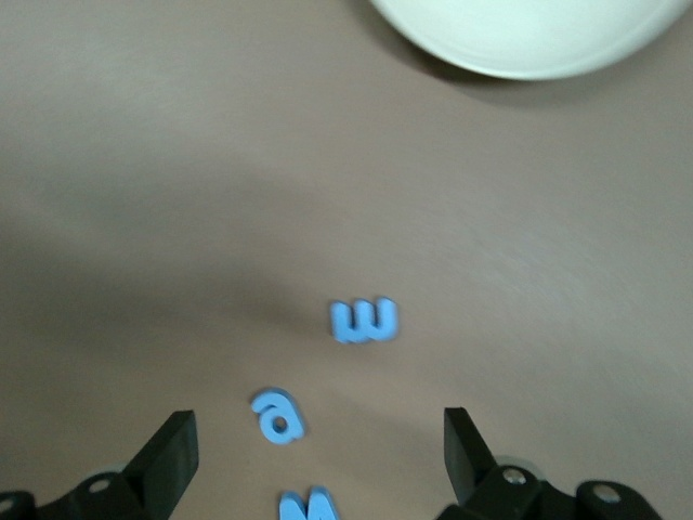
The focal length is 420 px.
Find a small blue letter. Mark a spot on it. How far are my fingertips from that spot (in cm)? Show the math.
Where the fingertips would meet: at (321, 414), depth ≈ 16.4 cm
Small blue letter: at (283, 427), depth ≈ 26.3 cm
Ahead = object depth - fingertip depth = 26.3 - 16.4 = 9.9 cm
Right of the fingertips ≈ -3.0 cm
Down from the fingertips ≈ 4.5 cm
Straight-line distance = √(ahead² + right² + down²) = √(9.9² + (-3.0)² + 4.5²) = 11.3 cm
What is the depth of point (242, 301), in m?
0.258
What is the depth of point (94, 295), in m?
0.258
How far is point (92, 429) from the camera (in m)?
0.266
